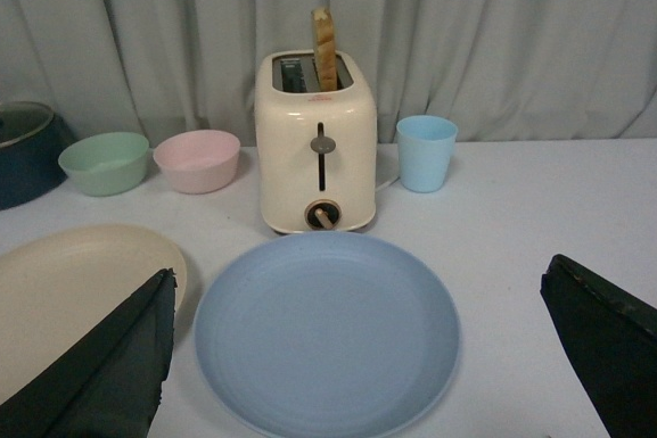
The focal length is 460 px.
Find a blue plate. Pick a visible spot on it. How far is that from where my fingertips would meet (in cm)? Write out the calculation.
Where the fingertips would meet: at (340, 272), depth ≈ 10.0 cm
Blue plate: at (328, 332), depth ≈ 39.5 cm
Ahead = object depth - fingertip depth = 39.5 - 10.0 = 29.5 cm
Right of the fingertips ≈ 1.3 cm
Down from the fingertips ≈ 11.9 cm
Total distance = √(ahead² + right² + down²) = √(29.5² + 1.3² + 11.9²) = 31.8 cm
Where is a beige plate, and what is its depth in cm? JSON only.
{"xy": [42, 313], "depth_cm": 42.1}
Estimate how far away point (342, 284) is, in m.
0.44
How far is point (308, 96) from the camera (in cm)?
45.7
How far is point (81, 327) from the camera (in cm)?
40.5
